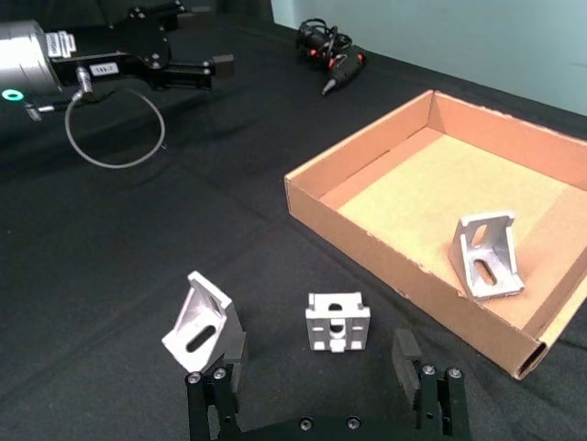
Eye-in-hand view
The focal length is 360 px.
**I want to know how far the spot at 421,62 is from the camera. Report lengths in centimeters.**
~80.8 centimeters

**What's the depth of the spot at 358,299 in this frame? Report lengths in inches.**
~9.5 inches

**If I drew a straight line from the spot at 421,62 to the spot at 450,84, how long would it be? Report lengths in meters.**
~0.403 meters

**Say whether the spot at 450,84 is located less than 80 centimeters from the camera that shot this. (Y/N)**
Y

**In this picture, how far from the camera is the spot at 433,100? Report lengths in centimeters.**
~37.3 centimeters

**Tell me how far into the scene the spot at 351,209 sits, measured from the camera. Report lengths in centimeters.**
~31.0 centimeters

